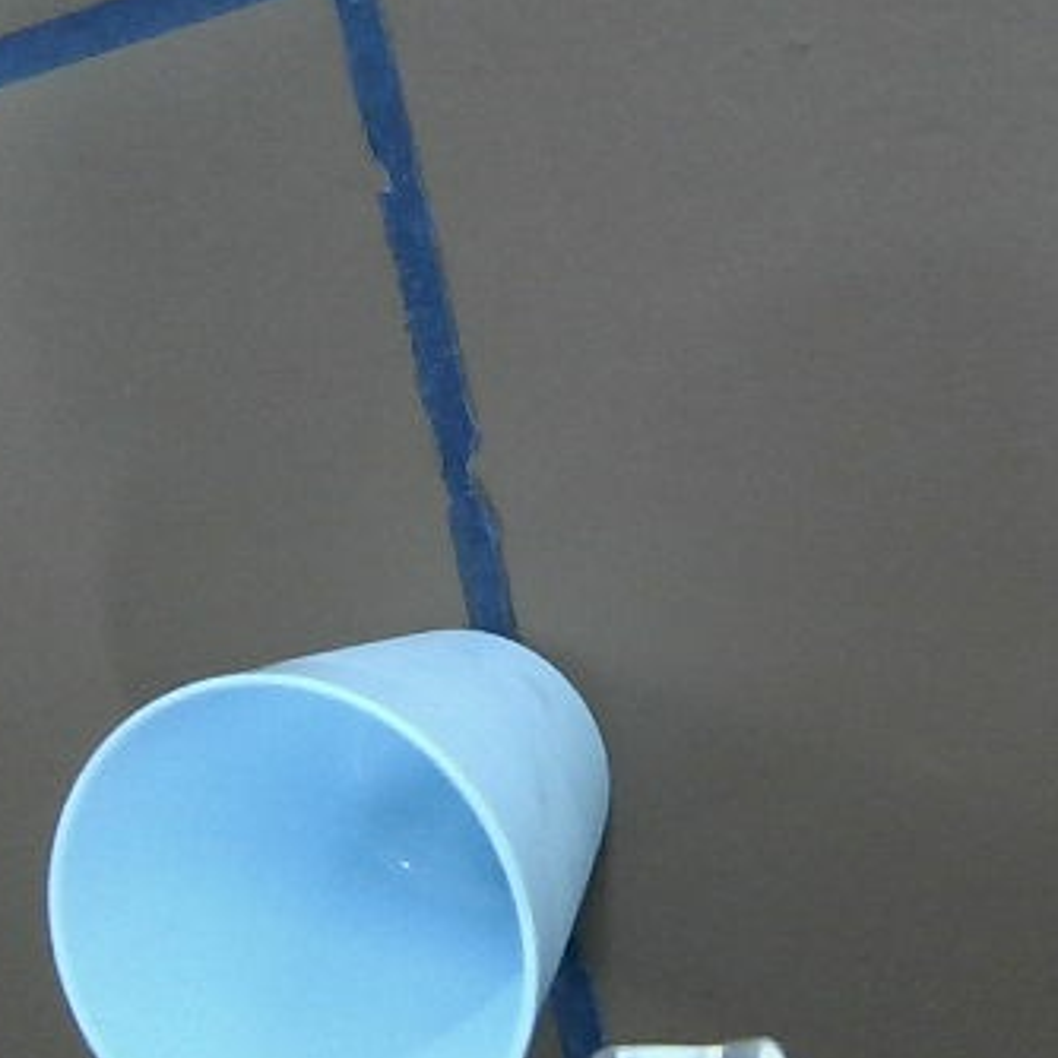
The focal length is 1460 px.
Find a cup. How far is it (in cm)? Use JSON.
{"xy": [318, 872], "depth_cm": 27.1}
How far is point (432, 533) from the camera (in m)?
0.286
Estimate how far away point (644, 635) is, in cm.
27.6
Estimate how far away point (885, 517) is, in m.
0.262
